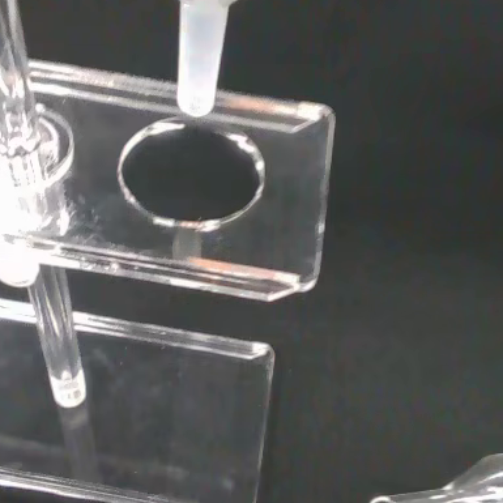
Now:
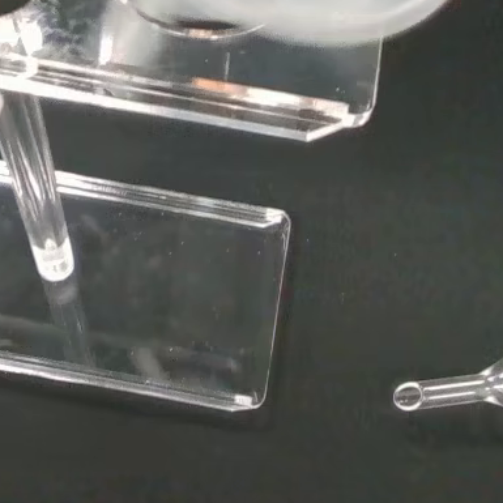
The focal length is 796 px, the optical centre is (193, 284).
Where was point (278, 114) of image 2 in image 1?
[247, 282]
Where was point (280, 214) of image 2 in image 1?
[265, 348]
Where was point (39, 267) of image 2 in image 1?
[56, 395]
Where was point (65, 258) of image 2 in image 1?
[79, 387]
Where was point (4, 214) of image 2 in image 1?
[26, 350]
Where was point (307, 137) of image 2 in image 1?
[269, 298]
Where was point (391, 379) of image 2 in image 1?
[366, 493]
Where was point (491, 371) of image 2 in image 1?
[453, 486]
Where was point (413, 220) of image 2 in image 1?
[381, 351]
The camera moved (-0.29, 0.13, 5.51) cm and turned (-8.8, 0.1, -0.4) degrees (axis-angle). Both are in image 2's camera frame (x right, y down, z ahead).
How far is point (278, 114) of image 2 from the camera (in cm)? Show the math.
Match in image 1: (247, 282)
Lens distortion: small
Corrected for the turn = (247, 282) rotated by (8.8, -0.1, 0.4) degrees = (247, 159)
Parallax in y = 159 - 114 = 45 px
Pixels from centre = 159 - 284 = -125 px
Depth = (focal length × move down - pixels from centre × move ahead) / parallax = (796 × 0.13 - (-125) × 5.51) / 45 = (103.48 - (-688.75)) / 45 = 792.23 / 45 = 17.6 cm
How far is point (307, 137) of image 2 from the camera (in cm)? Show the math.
Match in image 1: (269, 298)
Lens distortion: small
Corrected for the turn = (269, 298) rotated by (8.8, -0.1, 0.4) degrees = (269, 176)
Parallax in y = 176 - 137 = 39 px
Pixels from centre = 176 - 284 = -108 px
Depth = (focal length × move down - pixels from centre × move ahead) / parallax = (796 × 0.13 - (-108) × 5.51) / 39 = (103.48 - (-595.08)) / 39 = 698.56 / 39 = 17.9 cm
